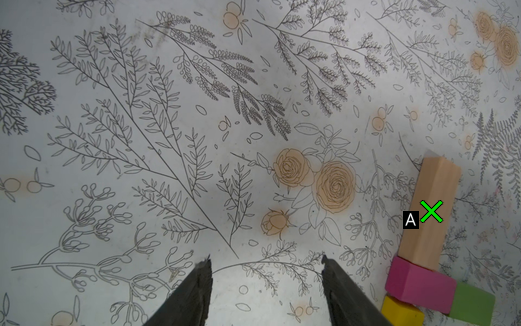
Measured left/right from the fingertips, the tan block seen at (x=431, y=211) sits 0.142 meters to the right.
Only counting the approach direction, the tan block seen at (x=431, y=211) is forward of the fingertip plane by 0.057 meters.
